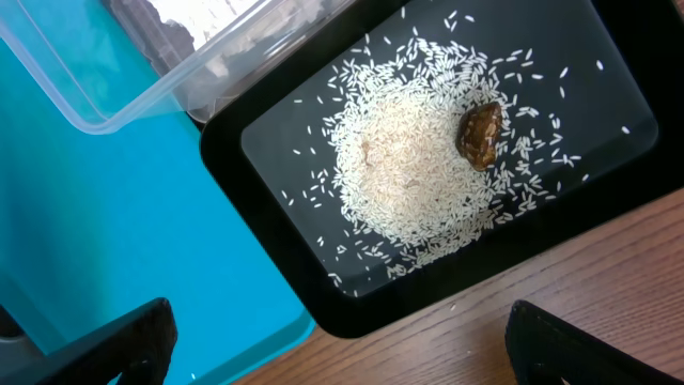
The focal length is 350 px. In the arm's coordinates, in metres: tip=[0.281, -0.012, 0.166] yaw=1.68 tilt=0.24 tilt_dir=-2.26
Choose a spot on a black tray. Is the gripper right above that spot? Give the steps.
Black tray: pixel (639, 20)
Going straight down, the gripper lands at: (380, 181)
Error right in the image ≈ 0.143 m
Error up in the image ≈ 0.102 m
Image right, in the arm's axes = (cos(yaw), sin(yaw)) = (cos(1.68), sin(1.68)) = (-0.109, 0.994)
Image up, in the arm's axes = (-sin(yaw), cos(yaw)) = (-0.994, -0.109)
Move = error right × image right + error up × image up = 0.143 × (-0.109, 0.994) + 0.102 × (-0.994, -0.109) = (-0.117, 0.131) m
Target = tip + move = (0.281, -0.012) + (-0.117, 0.131) = (0.164, 0.119) m
Distance to move = √((-0.117)² + 0.131²) = 0.176 m
Lined up (within 0.02 m)? 0.176 ≥ 0.02, so no
